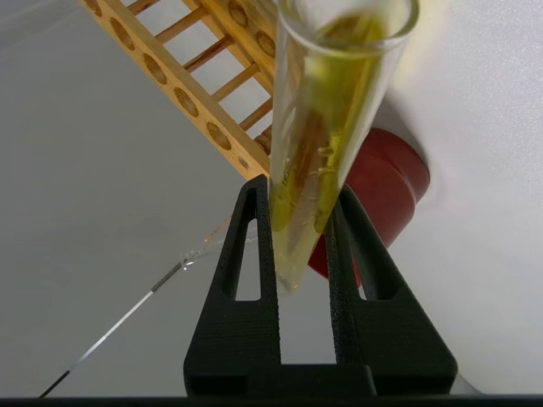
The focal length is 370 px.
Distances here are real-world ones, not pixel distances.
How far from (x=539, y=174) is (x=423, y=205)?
9.5 cm

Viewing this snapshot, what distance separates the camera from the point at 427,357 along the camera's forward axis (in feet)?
0.225

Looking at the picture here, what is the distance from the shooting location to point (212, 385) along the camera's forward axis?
0.223 feet

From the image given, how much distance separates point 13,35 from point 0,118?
0.317 feet

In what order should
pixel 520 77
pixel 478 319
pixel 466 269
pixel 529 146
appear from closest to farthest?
pixel 520 77
pixel 529 146
pixel 466 269
pixel 478 319

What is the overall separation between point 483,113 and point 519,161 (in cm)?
3.3

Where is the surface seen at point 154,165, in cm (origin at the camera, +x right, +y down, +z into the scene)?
(-13.4, -4.3, 41.6)

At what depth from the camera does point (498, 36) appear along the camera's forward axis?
158 millimetres

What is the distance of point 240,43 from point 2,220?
0.305 m

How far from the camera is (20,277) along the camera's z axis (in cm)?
36.7

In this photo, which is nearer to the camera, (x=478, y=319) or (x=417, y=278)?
(x=478, y=319)

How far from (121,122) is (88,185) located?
0.081m

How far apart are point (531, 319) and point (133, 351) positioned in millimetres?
370

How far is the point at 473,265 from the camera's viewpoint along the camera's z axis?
292mm

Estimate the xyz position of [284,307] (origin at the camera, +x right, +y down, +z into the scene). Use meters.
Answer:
(0.015, 0.124, 0.435)

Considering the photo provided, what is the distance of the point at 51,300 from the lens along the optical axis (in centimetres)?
37.2

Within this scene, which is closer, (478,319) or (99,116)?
(478,319)

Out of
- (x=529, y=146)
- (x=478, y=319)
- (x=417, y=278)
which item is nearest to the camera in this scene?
(x=529, y=146)

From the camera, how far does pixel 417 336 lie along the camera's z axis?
0.073 m

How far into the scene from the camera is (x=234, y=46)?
28.2 cm

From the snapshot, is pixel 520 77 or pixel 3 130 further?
pixel 3 130

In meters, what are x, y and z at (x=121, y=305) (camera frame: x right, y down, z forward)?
(-0.161, 0.109, 0.388)

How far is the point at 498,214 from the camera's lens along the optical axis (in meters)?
0.233
